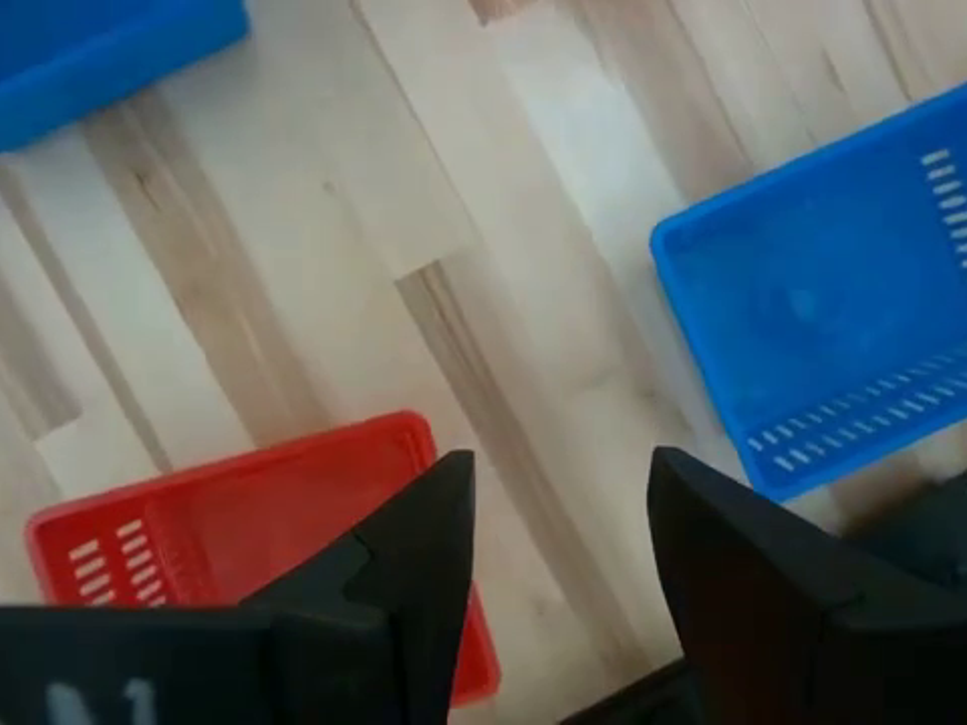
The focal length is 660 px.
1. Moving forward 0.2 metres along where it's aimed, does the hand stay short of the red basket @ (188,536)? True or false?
false
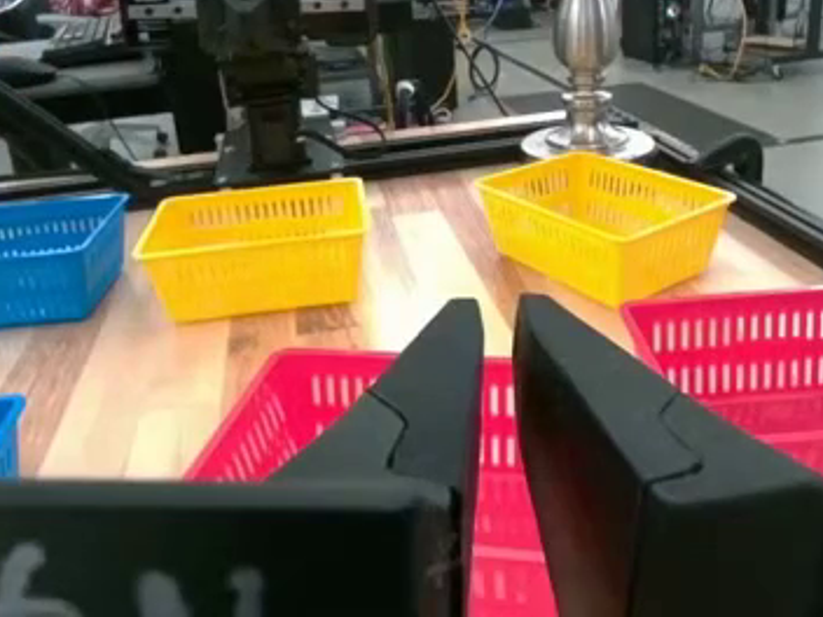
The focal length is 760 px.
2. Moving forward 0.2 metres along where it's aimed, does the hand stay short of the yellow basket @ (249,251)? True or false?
true
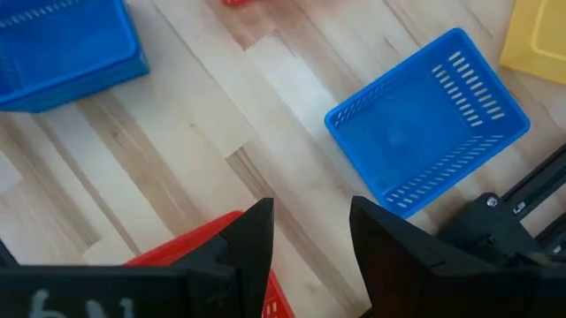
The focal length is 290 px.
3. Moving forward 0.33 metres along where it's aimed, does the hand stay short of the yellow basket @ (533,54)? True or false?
false
